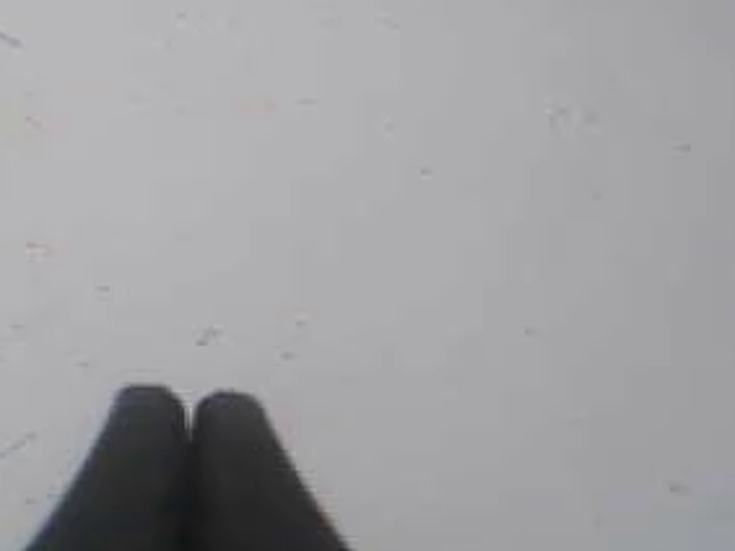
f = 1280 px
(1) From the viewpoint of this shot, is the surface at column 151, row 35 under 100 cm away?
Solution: yes
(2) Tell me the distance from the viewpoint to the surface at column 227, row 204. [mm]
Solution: 415 mm
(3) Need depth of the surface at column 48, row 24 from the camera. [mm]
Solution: 492 mm
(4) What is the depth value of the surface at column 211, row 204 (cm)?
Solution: 41 cm
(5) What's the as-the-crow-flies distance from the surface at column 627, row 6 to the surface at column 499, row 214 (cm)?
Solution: 15 cm
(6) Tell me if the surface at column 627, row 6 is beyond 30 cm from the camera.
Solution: yes
